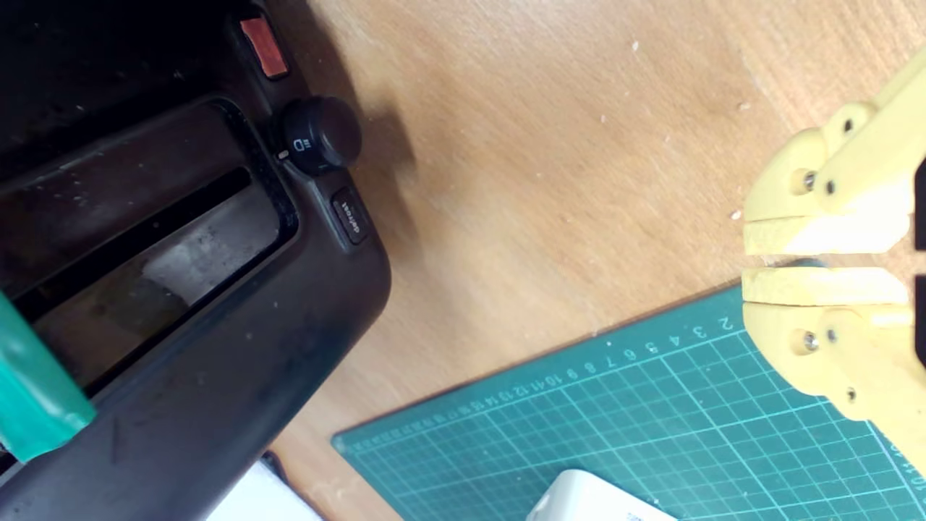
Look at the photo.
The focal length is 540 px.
In terms of depth, which comes first from the camera: the green knob or the black dial? Tell me briefly.
The green knob, by the look of it.
Tell me the distance between the green knob and the black dial. Tell me briefly.
6.3in
How wide do my fingers need to spread to hold the black dial? Tell me briefly.
Probably around 1.5in.
